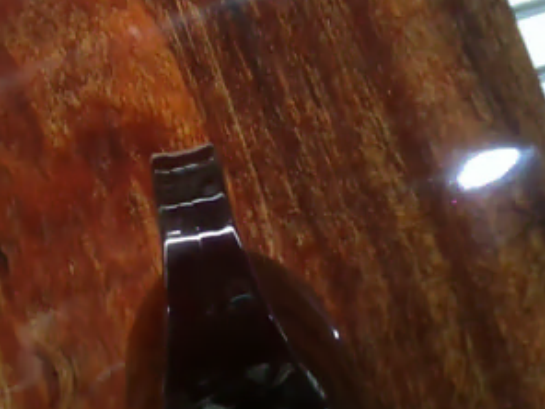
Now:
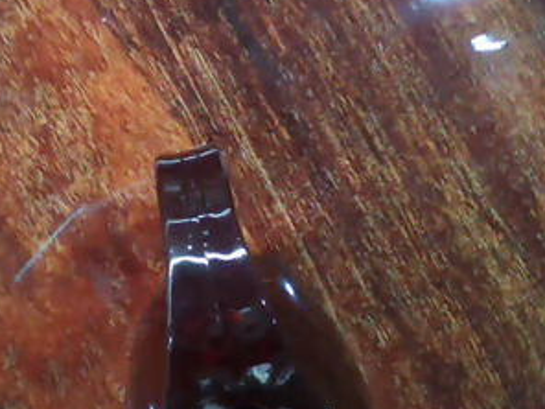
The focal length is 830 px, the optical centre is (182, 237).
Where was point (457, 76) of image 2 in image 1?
[383, 52]
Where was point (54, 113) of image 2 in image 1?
[82, 33]
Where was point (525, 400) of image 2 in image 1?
[406, 306]
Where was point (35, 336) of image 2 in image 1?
[35, 195]
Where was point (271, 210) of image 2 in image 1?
[230, 129]
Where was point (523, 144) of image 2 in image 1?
[427, 109]
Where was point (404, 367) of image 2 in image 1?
[314, 265]
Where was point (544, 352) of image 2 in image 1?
[425, 270]
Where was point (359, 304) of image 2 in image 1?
[287, 210]
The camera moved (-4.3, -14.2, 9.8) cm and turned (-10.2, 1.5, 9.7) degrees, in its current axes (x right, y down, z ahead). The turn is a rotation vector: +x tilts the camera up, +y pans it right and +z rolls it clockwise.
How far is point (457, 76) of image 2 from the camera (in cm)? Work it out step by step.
Same point in image 1: (383, 52)
Lens distortion: small
Corrected for the turn = (383, 52) rotated by (10.2, -1.5, -9.7) degrees = (323, -141)
Disparity in y = -141 − 76 = -217 px
Pixels from centre = -141 − 237 = -378 px
Depth = (focal length × move down − pixels from centre × move ahead) ÷ disparity = (830 × (-14.2) − (-378) × 9.8) ÷ (-217) = (-11786 − (-3704.4)) ÷ (-217) = -8081.6 ÷ (-217) = 37.2 cm
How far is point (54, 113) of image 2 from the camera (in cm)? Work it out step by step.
Same point in image 1: (82, 33)
Lens distortion: small
Corrected for the turn = (82, 33) rotated by (10.2, -1.5, -9.7) degrees = (5, -110)
Disparity in y = -110 − 113 = -223 px
Pixels from centre = -110 − 237 = -347 px
Depth = (focal length × move down − pixels from centre × move ahead) ÷ disparity = (830 × (-14.2) − (-347) × 9.8) ÷ (-223) = (-11786 − (-3400.6)) ÷ (-223) = -8385.4 ÷ (-223) = 37.6 cm
